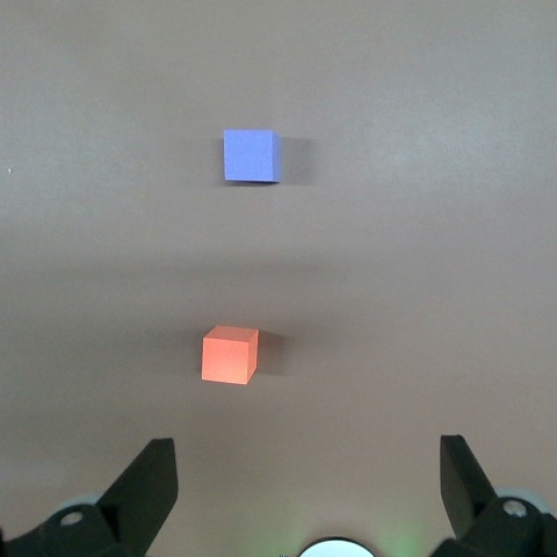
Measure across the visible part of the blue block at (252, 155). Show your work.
Actual size: about 6.1 cm
Edge pixels: (252, 130), (252, 181)
Size in pixels = 181 - 130 = 51 px
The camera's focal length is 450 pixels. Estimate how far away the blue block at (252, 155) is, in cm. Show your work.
Distance from the camera = focal length * actual size / size in pixels = 450 * 6.1 / 51 = 53.8 cm
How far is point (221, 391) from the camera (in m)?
0.671
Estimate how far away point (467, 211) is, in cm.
60.6
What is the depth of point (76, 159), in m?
0.612
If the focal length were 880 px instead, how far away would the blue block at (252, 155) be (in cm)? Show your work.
Distance from the camera = focal length * actual size / size in pixels = 880 * 6.1 / 51 = 105.3 cm
